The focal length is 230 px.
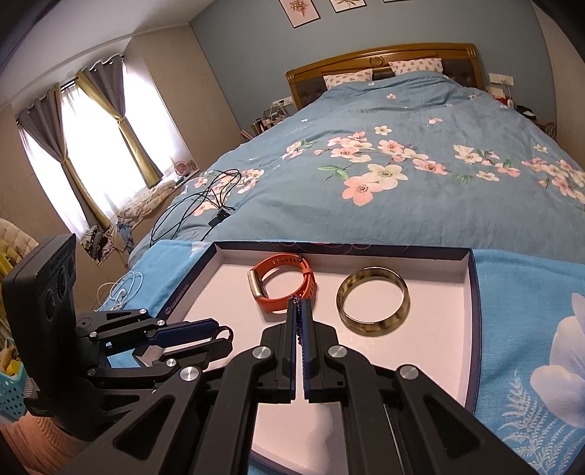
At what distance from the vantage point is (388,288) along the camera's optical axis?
0.184m

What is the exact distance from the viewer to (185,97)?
1.999m

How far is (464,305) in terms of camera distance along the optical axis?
5.46 inches

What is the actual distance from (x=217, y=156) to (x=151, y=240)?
6.346ft

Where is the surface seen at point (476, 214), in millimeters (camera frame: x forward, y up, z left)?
(283, 43, -296)

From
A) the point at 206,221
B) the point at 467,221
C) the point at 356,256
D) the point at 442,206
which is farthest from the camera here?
the point at 206,221

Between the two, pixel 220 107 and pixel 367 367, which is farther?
pixel 220 107

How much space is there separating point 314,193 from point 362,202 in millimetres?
106

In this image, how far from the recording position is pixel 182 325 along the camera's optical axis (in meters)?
0.158

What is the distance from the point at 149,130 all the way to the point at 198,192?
6.246 ft

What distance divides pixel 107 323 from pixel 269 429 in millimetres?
153

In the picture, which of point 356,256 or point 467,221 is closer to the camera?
point 356,256

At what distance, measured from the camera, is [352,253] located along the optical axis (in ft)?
0.672

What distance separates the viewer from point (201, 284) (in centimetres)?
27.7

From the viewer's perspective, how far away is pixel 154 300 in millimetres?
288

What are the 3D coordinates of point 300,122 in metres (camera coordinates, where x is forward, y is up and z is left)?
(1.279, 0.704, -0.044)

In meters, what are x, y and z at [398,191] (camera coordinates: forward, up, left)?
(0.387, 0.088, -0.195)

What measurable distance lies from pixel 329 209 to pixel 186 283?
278 mm

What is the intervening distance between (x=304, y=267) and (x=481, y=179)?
43.7cm

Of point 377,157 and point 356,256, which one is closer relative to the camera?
point 356,256

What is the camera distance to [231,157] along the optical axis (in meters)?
1.181

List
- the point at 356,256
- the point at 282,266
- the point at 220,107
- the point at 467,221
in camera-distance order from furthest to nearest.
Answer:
the point at 220,107
the point at 467,221
the point at 282,266
the point at 356,256

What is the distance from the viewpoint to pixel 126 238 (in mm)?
1673
